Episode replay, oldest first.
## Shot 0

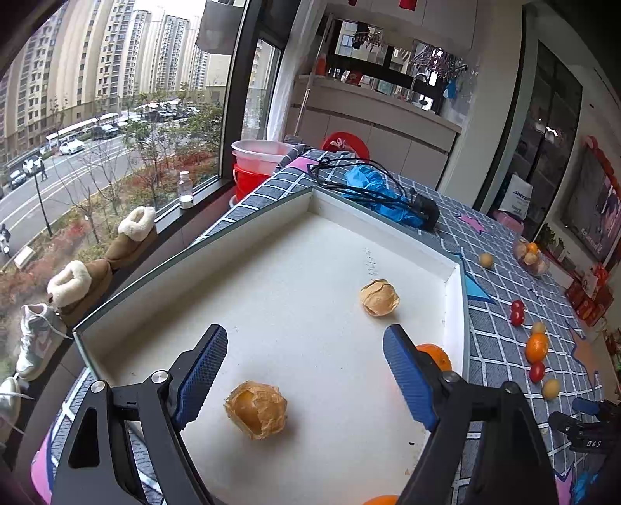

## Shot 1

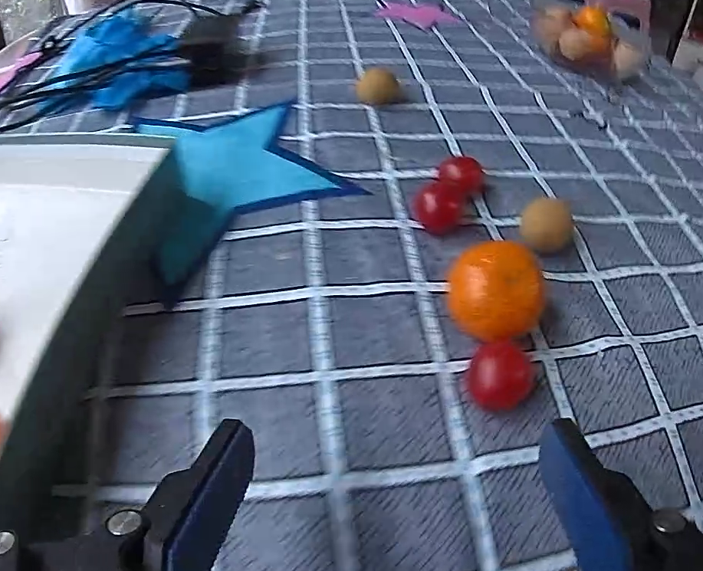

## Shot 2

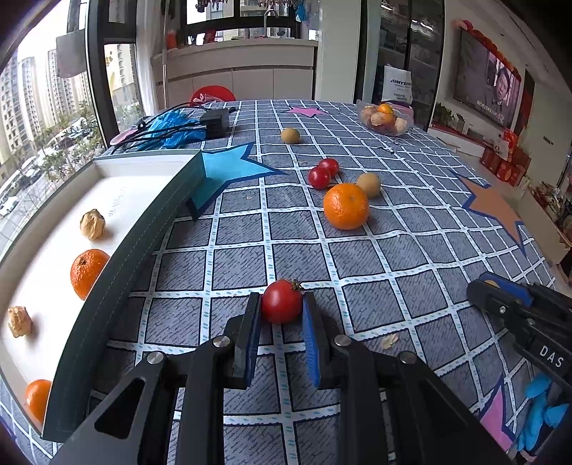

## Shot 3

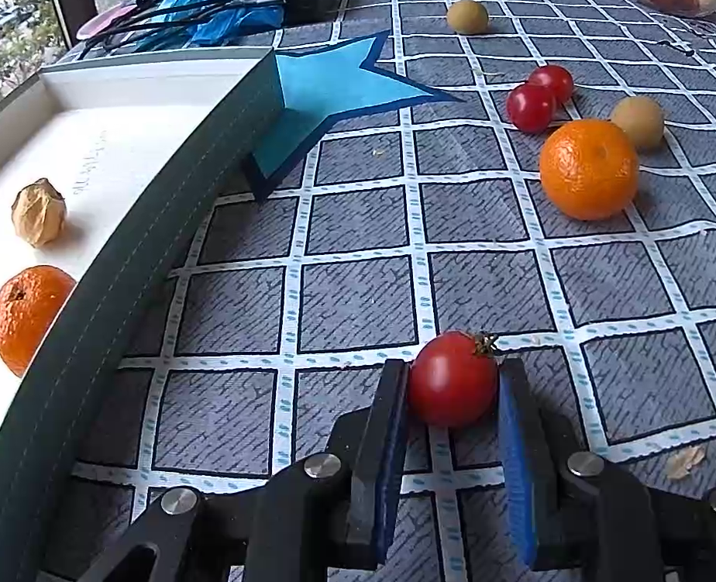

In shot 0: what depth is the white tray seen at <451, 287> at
It's about 22.5 cm away.

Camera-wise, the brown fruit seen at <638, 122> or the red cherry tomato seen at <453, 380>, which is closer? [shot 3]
That would be the red cherry tomato.

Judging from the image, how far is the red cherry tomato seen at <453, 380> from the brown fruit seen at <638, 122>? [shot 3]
It comes to 14.7 cm.

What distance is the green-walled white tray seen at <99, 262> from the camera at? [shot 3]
The camera is 13.0 cm from the green-walled white tray seen at <99, 262>.

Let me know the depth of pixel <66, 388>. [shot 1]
Approximately 14.0 cm.

